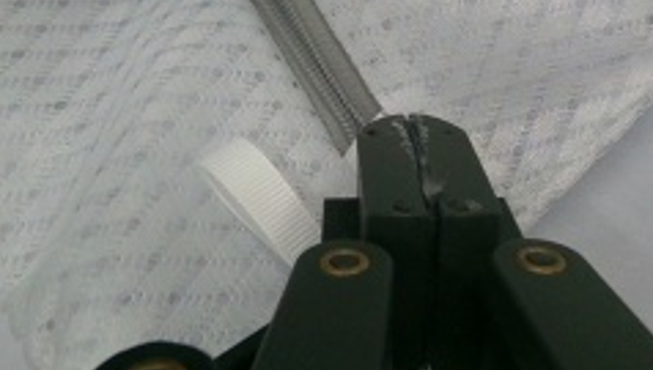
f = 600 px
Could you estimate how far the surface at (256, 23) is from the camera? No need to be exact. Reply in plain English.
Maybe 13cm.
What's the depth of the surface at (37, 195) in this frame? No need to be exact. Reply in plain English.
About 13cm.
Determine whether the surface at (536, 97) is positioned at a distance of less than 20cm from the camera.
Yes
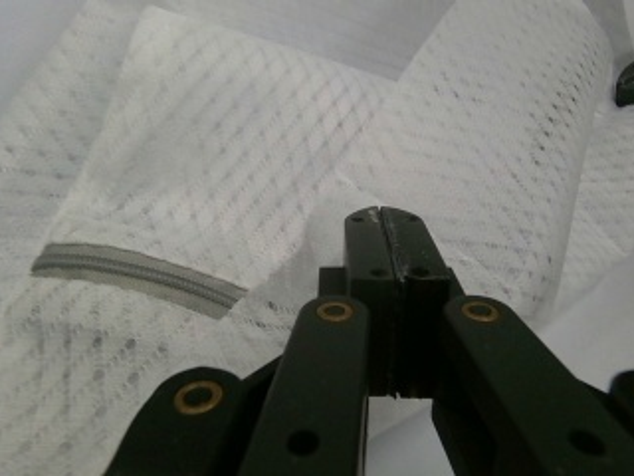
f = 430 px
Could you estimate how far the surface at (169, 76) is from the camera? No need to be exact. Reply in plain English.
Maybe 14cm.
What's the depth of the surface at (319, 246) in this frame? No need to be exact. Reply in plain English.
About 13cm.
Determine whether the surface at (282, 320) is positioned at a distance of less than 6cm from the camera.
No
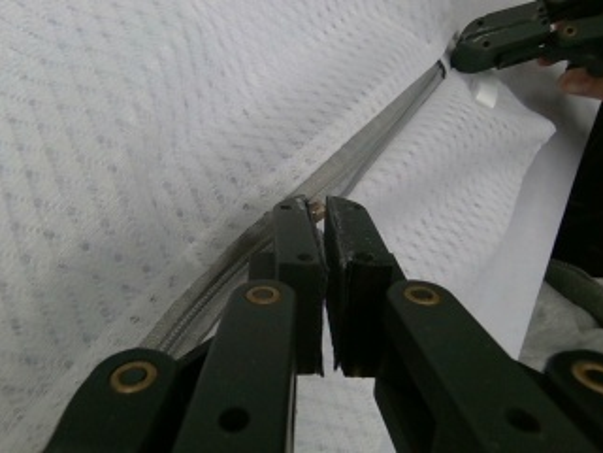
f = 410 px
Could you estimate how far the surface at (549, 231) is from the camera? No need to be exact. Reply in plain English.
Maybe 27cm.
What's the depth of the surface at (59, 89) in this frame? No need to be exact. Reply in plain English.
About 11cm.
Determine whether the surface at (488, 214) is positioned at a distance of less than 10cm from the camera.
No
